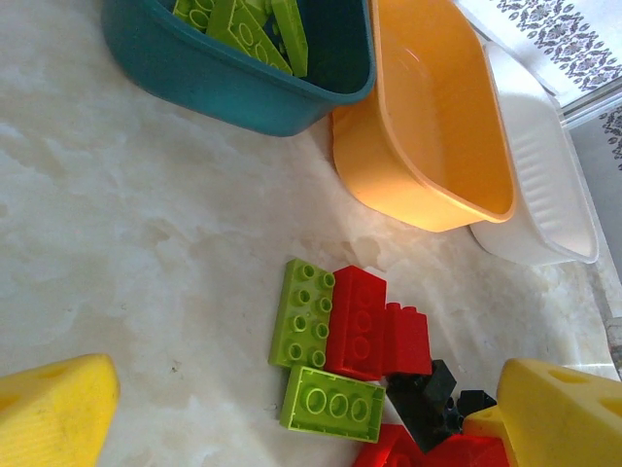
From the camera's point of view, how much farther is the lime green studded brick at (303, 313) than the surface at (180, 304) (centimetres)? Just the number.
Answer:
3.0
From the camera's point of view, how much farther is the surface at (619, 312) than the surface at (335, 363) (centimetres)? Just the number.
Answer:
35.9
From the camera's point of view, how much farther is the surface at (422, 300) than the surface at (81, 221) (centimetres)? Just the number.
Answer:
12.9
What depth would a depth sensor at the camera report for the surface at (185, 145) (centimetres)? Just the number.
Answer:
22.4
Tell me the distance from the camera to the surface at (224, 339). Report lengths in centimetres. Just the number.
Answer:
20.1
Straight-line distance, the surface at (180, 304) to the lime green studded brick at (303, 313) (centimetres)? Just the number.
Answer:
7.0
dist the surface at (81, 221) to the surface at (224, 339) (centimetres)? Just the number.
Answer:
9.1
